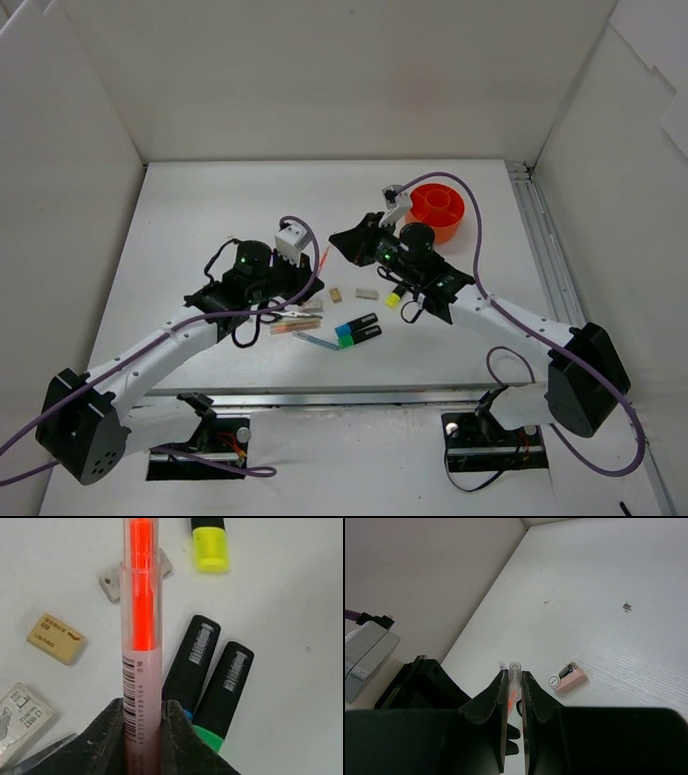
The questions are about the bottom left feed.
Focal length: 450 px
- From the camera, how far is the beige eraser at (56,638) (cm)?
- About 30 centimeters from the camera.
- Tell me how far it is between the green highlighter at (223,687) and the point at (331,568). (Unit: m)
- I'd say 0.16 meters.
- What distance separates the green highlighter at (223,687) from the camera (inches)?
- About 13 inches from the camera.
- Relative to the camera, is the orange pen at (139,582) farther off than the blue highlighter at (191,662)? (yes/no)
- No.
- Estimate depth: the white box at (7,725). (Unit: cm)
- I'd say 27 centimeters.
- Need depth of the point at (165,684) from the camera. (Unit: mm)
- 321 millimeters from the camera.
